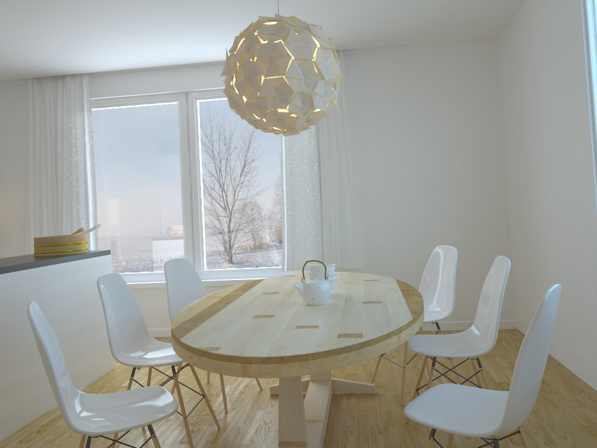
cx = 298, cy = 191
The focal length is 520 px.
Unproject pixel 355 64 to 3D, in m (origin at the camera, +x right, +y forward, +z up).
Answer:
(0.55, 5.02, 1.23)

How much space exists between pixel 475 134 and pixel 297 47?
2890mm

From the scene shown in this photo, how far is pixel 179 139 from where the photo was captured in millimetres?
5300

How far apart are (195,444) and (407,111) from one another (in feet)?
11.3

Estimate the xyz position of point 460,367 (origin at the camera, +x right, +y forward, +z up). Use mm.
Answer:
(1164, 3699, -1263)

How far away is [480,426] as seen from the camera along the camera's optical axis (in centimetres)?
166

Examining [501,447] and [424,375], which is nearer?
[501,447]

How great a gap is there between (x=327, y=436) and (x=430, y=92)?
334 cm

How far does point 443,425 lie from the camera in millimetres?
1650

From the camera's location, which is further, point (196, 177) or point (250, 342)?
point (196, 177)

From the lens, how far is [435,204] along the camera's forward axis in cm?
488

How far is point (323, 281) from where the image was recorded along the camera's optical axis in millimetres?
2481

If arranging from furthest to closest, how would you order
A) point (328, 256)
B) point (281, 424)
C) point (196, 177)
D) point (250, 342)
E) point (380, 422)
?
1. point (196, 177)
2. point (328, 256)
3. point (380, 422)
4. point (281, 424)
5. point (250, 342)

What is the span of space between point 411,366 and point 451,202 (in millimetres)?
1714

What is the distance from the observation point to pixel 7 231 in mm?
5419

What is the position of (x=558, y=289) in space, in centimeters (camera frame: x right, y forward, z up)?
(83, 164, -31)

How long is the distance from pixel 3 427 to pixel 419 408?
2392mm

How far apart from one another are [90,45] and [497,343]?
4.27 meters

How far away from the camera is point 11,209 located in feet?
17.8

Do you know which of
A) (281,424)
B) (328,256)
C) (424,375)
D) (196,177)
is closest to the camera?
(281,424)

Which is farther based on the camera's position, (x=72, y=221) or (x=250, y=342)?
(x=72, y=221)

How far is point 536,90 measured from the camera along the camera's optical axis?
3.86 metres

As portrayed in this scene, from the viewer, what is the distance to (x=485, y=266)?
481cm
